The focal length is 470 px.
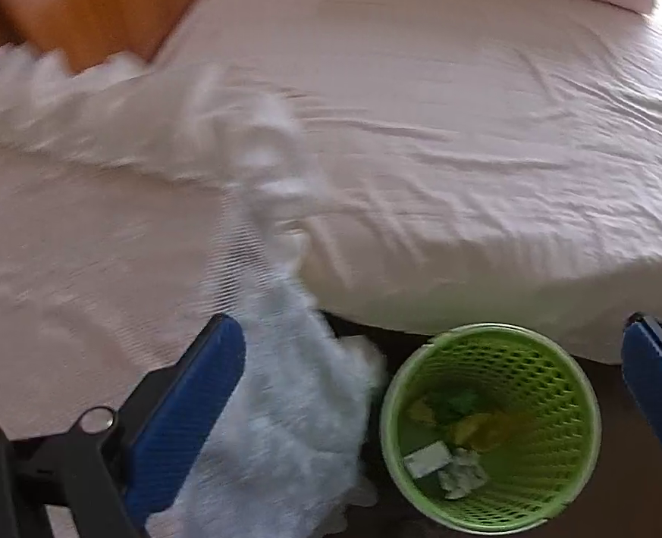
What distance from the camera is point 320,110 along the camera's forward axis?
2.485 ft

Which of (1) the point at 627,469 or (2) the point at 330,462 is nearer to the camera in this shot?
(2) the point at 330,462

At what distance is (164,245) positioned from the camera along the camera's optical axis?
0.283 m

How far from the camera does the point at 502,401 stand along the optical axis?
70.6 cm

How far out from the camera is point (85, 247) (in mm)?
284

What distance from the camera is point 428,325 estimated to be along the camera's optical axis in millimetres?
680

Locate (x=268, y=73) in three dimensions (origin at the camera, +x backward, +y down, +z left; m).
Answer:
(-0.799, -0.349, 0.125)

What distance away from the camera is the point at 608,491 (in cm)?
91.3

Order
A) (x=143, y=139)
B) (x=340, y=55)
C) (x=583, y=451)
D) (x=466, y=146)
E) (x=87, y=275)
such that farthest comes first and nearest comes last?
(x=340, y=55)
(x=466, y=146)
(x=583, y=451)
(x=143, y=139)
(x=87, y=275)

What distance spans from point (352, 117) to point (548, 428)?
58.5 cm

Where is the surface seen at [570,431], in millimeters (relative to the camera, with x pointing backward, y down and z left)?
(-543, 232, -307)

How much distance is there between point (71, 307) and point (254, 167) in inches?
6.16

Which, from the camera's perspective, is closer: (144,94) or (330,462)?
(144,94)

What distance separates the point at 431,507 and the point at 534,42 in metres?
0.935

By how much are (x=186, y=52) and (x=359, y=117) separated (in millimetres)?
390

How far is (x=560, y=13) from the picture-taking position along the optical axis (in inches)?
36.70

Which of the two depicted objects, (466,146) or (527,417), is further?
(466,146)

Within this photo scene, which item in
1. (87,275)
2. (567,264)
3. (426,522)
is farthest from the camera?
(426,522)

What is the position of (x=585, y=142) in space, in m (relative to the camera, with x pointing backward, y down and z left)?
(-0.737, -0.225, -0.460)

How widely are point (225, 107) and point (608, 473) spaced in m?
1.154

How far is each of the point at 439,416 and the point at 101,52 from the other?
2.671 feet

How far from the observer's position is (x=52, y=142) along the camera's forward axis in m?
0.316

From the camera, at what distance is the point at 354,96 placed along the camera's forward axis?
77.5cm
